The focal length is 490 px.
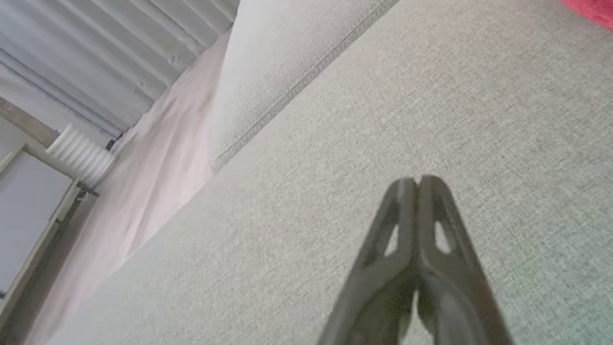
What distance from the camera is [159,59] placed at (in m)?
3.92

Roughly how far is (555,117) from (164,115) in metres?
3.34

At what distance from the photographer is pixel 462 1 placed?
0.985 feet

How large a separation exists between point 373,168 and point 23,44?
13.654 ft

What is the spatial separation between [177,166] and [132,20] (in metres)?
1.94

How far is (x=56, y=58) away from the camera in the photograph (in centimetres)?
387.2

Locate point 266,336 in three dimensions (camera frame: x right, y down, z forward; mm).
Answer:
(-18, 77, 240)

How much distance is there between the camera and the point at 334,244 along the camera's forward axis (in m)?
0.24

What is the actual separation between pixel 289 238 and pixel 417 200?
18.9 cm

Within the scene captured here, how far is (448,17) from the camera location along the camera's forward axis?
30.0 centimetres

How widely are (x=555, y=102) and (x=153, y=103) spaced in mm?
4124

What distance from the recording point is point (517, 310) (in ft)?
0.49

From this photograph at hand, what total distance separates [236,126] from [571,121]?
0.53 metres

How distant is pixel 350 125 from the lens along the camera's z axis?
0.996 feet

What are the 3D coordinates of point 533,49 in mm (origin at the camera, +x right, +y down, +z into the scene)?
(107, -59, 213)

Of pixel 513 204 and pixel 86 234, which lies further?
pixel 86 234

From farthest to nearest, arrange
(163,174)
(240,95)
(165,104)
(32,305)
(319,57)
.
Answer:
1. (165,104)
2. (32,305)
3. (163,174)
4. (240,95)
5. (319,57)

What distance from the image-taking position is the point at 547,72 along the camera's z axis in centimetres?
19.7

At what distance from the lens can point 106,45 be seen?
3853 millimetres

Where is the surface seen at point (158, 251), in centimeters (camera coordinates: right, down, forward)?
(-11.8, 6.5, 43.7)

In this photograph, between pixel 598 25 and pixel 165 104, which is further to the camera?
pixel 165 104

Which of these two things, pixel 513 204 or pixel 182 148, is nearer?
pixel 513 204

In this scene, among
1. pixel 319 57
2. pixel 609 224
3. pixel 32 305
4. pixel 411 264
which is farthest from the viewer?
pixel 32 305
